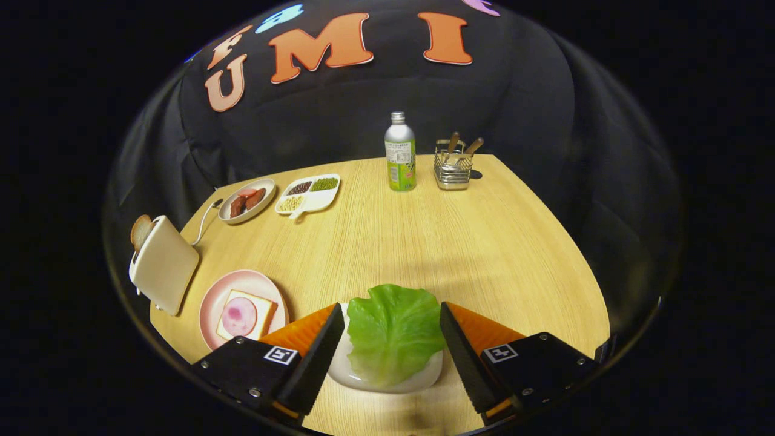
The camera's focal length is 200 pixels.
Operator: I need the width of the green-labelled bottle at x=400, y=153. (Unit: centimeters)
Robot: approximately 6 centimeters
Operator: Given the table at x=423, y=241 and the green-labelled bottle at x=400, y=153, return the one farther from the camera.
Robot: the green-labelled bottle
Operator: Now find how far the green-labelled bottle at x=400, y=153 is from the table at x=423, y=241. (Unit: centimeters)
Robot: approximately 20 centimeters
